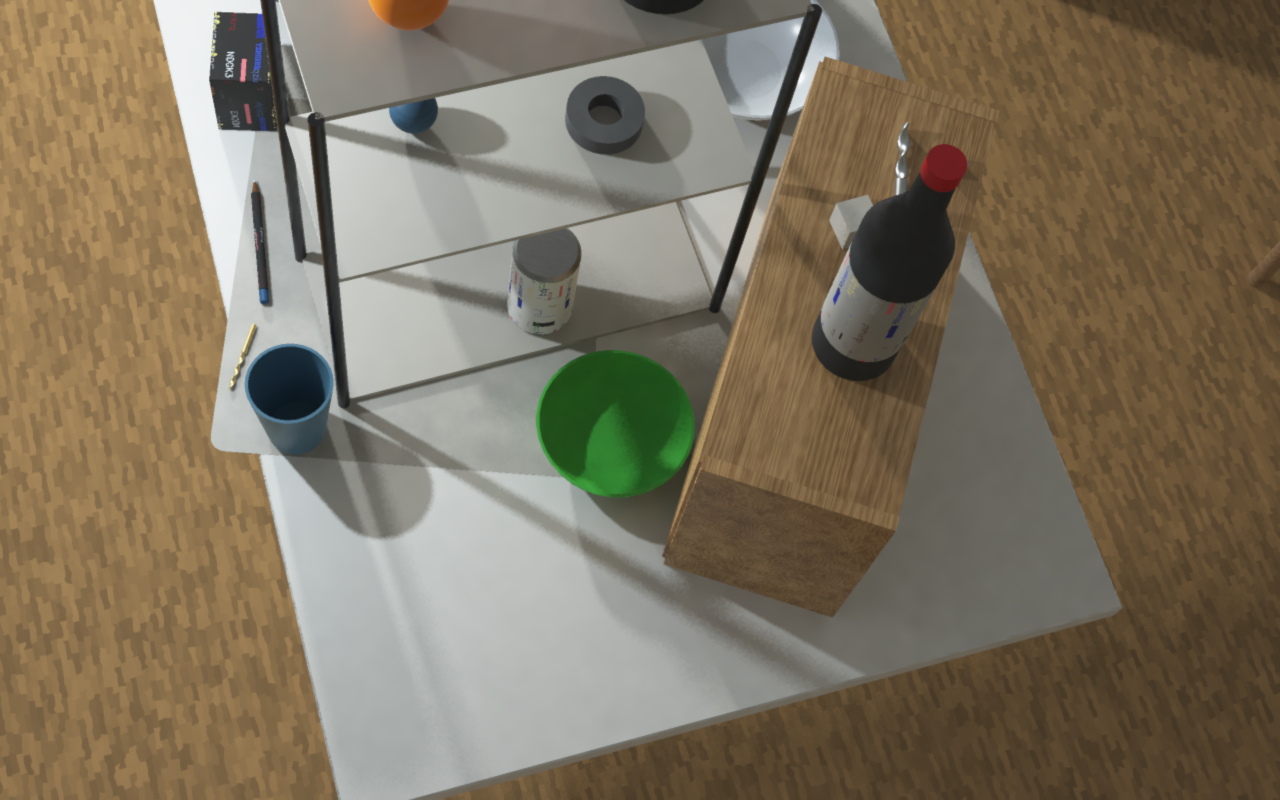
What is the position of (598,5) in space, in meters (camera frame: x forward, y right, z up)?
(1.351, -0.031, 0.298)

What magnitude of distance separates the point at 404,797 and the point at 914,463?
0.60 m

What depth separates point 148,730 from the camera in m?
2.35

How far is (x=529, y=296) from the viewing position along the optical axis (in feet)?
5.65

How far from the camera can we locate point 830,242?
1.60 meters

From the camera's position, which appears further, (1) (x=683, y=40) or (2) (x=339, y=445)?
(2) (x=339, y=445)

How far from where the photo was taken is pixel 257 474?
98.52 inches

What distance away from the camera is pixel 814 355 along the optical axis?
154.9 centimetres

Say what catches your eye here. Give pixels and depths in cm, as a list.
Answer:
- box (241,73): 178.0 cm
- cube (849,218): 157.2 cm

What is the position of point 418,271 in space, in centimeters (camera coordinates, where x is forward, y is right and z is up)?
(181.1, -22.4, 13.0)

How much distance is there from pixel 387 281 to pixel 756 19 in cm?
58.3

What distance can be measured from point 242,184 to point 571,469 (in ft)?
1.50

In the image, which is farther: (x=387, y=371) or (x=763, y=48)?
(x=763, y=48)

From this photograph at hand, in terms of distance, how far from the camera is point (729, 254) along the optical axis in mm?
1724

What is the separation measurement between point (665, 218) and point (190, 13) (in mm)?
555

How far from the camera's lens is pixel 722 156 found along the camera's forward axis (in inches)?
63.31

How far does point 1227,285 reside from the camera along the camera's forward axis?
2.81 meters

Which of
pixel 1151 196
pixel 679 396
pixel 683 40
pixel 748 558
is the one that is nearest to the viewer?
pixel 683 40
